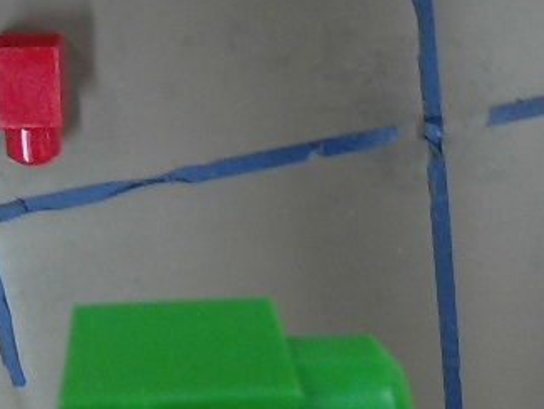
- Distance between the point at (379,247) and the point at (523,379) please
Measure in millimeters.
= 118
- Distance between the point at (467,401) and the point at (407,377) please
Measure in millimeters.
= 39
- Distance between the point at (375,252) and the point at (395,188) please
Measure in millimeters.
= 35
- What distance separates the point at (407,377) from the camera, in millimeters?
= 440
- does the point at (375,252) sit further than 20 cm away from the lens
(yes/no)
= Yes
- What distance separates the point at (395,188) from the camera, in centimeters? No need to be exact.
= 41
